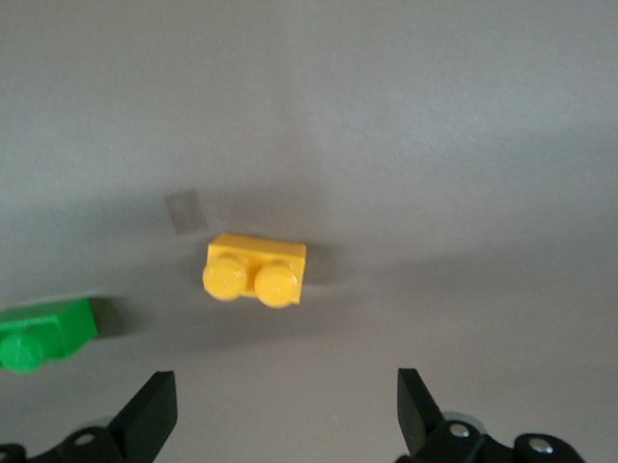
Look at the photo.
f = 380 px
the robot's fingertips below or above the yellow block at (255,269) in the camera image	Below.
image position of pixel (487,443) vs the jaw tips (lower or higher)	Lower.
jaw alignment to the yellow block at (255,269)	Left by 2.6 cm, then up by 3.4 cm.
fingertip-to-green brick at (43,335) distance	17.3 cm.
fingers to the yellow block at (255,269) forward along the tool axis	7.9 cm.
